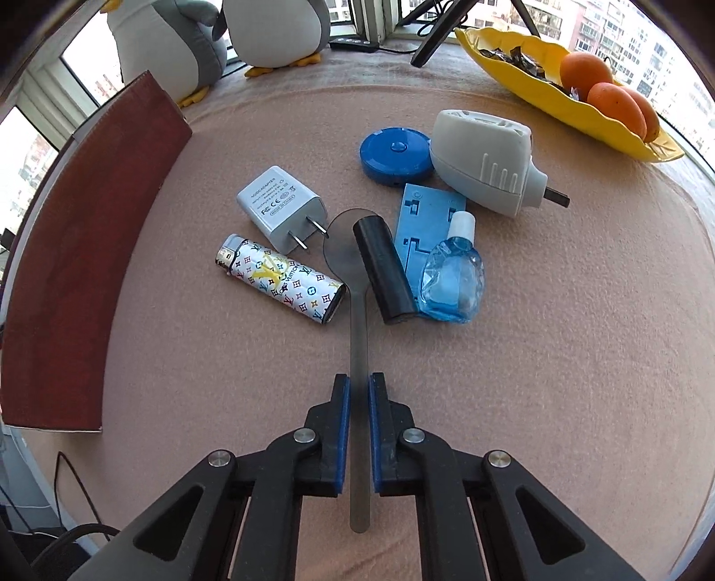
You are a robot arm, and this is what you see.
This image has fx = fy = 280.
Prompt: Would the blue lid have a bigger row number than the patterned lighter in an image array where row 0 is the top?
Response: no

Prompt: Reading the image from its top edge downward, does the patterned lighter come before the blue lid?
Response: no

